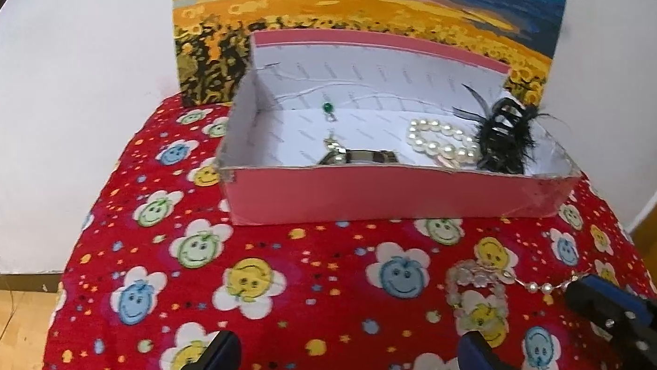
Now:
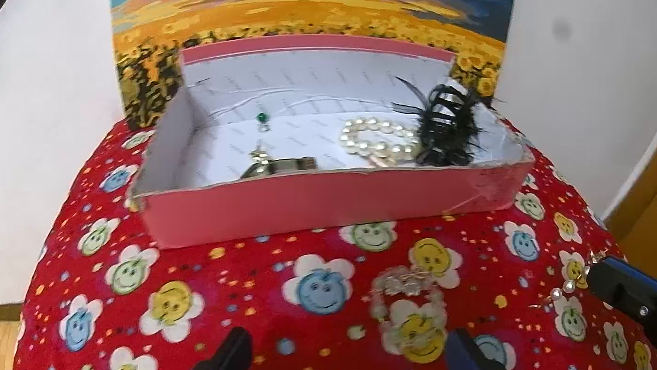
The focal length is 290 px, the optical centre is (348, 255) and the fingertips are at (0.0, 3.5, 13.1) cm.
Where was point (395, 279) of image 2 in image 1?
[467, 271]
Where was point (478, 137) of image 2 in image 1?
[532, 149]
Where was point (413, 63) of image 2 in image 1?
[473, 71]
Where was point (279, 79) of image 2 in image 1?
[348, 72]
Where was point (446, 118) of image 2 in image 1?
[505, 128]
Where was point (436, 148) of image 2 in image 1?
[494, 155]
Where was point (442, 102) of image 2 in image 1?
[503, 114]
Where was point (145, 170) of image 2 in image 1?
[226, 145]
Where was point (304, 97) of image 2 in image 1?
[369, 92]
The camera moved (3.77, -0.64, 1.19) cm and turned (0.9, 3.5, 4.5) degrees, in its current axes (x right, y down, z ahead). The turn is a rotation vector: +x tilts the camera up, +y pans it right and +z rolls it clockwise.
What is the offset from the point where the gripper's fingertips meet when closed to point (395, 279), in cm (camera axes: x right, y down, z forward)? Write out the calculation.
Same point in image 1: (467, 271)
Lens distortion: too large to triangulate
Estimated depth ≈ 17.0 cm
Right of the camera = (x − centre x) × depth ÷ focal length = (395 − 348) × 17.0 ÷ 290 = 2.8 cm
Down from the camera = (y − centre y) × depth ÷ focal length = (279 − 255) × 17.0 ÷ 290 = 1.4 cm
Offset = (right, down, depth) − fingertips = (2.8, 1.4, 17.0) − (0.0, 3.5, 13.1) = (2.8, -2.1, 3.9) cm
Between the fingers? no
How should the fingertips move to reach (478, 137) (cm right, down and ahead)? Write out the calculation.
Same point in image 1: (532, 149)
Lens distortion: too large to triangulate
Estimated depth ≈ 25.6 cm
Right of the camera ≈ 13.3 cm
Down from the camera ≈ -12.0 cm
Offset = (right, down, depth) − fingertips = (13.3, -12.0, 25.6) − (0.0, 3.5, 13.1) = (13.3, -15.5, 12.5) cm
Between the fingers? no
